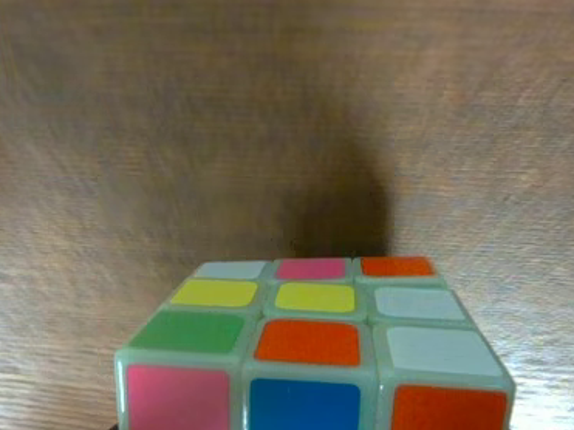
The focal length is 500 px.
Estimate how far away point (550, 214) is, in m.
0.131
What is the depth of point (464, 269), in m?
0.137
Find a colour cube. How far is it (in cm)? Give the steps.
Pixel: (311, 370)
Opposite edges: (118, 399), (513, 394)
Span in pixels = √((513 - 118)² + (399 - 394)²) = 395 px
True span ≈ 5.4 cm
Distance = focal length · true span / span in pixels = 500 · 5.4 / 395 = 6.8 cm
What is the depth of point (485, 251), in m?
0.135
